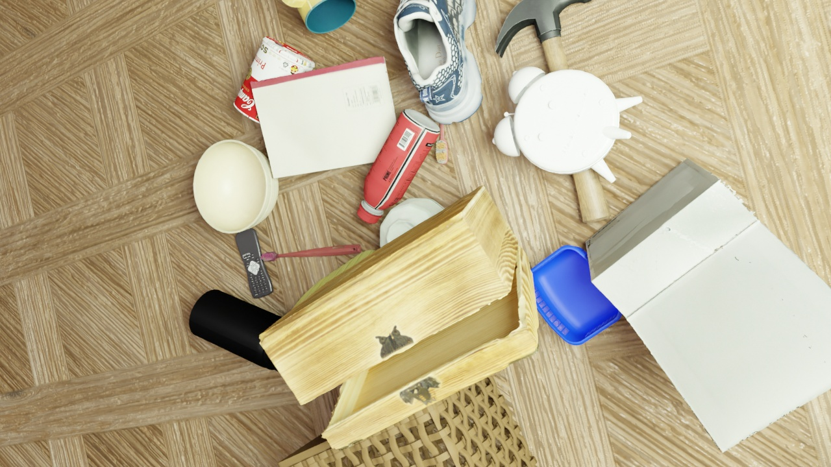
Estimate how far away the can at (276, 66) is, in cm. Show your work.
Opposite edges: (291, 46), (257, 122)
True size across the view ≈ 13.2 cm
Size in pixels = √((291 - 257)² + (122 - 46)²) = 83 px
Focal length ≈ 600 px
Depth = focal length × true size / size in pixels = 600 × 13.2 / 83 = 95.4 cm
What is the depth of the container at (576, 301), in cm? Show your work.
Opposite edges: (547, 256), (593, 337)
True size across the view ≈ 12.2 cm
Size in pixels = √((593 - 547)² + (337 - 256)²) = 93 px
Depth = focal length × true size / size in pixels = 600 × 12.2 / 93 = 78.7 cm
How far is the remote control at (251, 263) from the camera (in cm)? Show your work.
Opposite edges: (244, 231), (263, 296)
True size across the view ≈ 11.9 cm
Size in pixels = √((263 - 244)² + (296 - 231)²) = 68 px
Depth = focal length × true size / size in pixels = 600 × 11.9 / 68 = 105.0 cm
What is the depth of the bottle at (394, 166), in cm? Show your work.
Opposite edges: (424, 115), (366, 222)
True size across the view ≈ 18.0 cm
Size in pixels = √((424 - 366)² + (222 - 115)²) = 122 px
Depth = focal length × true size / size in pixels = 600 × 18.0 / 122 = 88.5 cm
